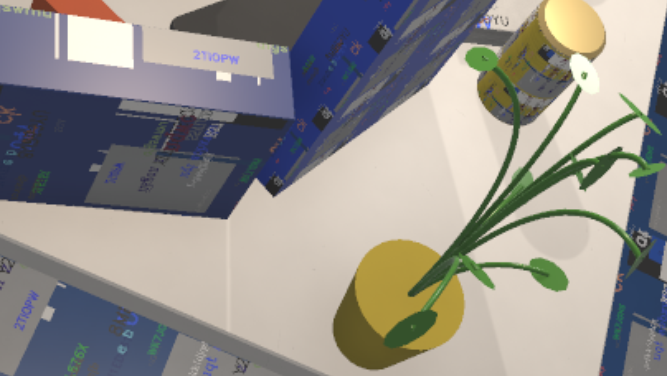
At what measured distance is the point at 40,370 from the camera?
1657mm

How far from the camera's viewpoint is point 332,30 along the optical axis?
89.8cm

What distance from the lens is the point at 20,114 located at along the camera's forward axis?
867 millimetres

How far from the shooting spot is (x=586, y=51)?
108.4cm

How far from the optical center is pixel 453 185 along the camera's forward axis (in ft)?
3.692

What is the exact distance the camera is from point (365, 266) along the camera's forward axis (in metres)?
0.961

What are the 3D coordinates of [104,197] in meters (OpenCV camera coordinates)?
(-0.165, 0.007, 0.978)

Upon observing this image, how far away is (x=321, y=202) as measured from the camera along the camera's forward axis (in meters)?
1.069

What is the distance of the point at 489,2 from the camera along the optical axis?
1.037 meters
